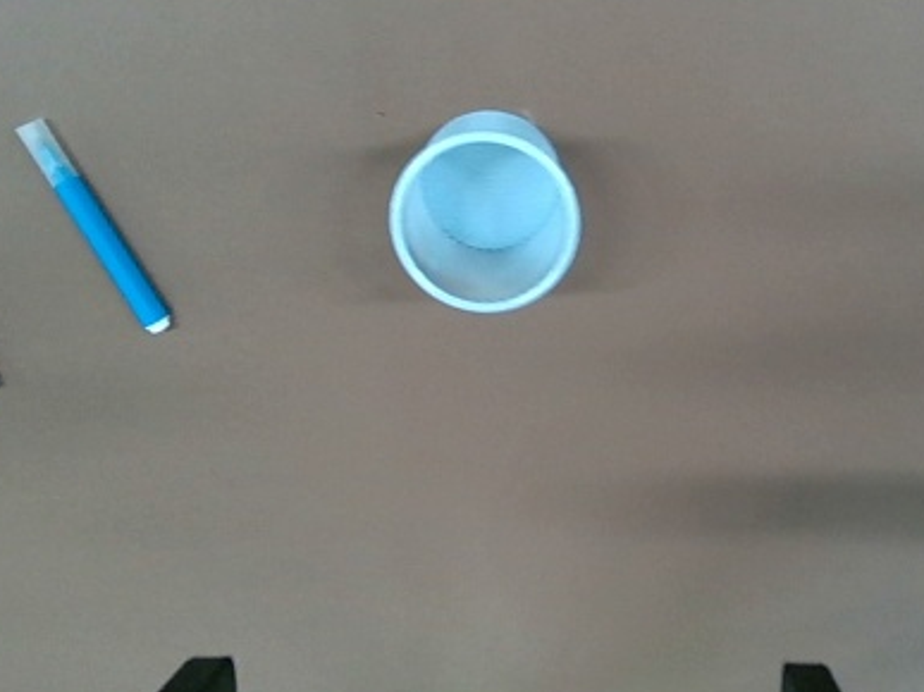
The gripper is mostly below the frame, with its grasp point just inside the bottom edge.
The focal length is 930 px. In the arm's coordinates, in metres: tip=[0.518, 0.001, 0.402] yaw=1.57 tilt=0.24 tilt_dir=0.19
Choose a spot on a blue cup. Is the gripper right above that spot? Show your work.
Blue cup: at (485, 211)
Going straight down, the gripper lands at: (522, 215)
Offset right in the image ≈ -0.021 m
Offset up in the image ≈ 0.002 m
Image right, in the arm's axes = (cos(yaw), sin(yaw)) = (cos(1.57), sin(1.57)) = (0.001, 1.000)
Image up, in the arm's axes = (-sin(yaw), cos(yaw)) = (-1.000, 0.001)
Move = offset right · image right + offset up · image up = -0.021 · (0.001, 1.000) + 0.002 · (-1.000, 0.001) = (-0.002, -0.021) m
New position = tip + move = (0.518, 0.001) + (-0.002, -0.021) = (0.516, -0.020) m
Length of the move = √((-0.002)² + (-0.021)²) = 0.021 m
Lined up (within 0.02 m)? 0.021 ≥ 0.02, so no
